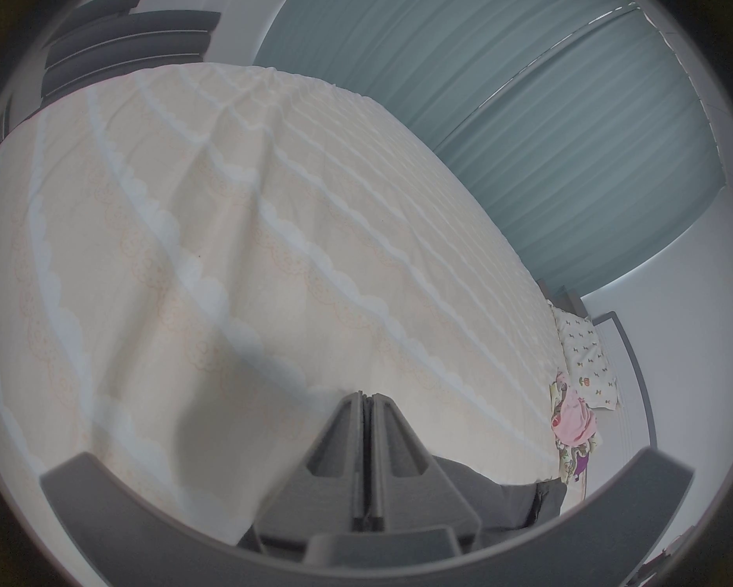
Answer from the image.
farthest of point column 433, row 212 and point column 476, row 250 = point column 476, row 250
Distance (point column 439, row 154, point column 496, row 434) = 144.6 cm
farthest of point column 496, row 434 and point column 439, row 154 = point column 439, row 154
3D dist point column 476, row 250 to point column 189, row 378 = 50.9 cm
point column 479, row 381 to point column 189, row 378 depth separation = 14.2 cm
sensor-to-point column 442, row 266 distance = 27.6 cm
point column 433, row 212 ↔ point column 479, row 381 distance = 30.5 cm
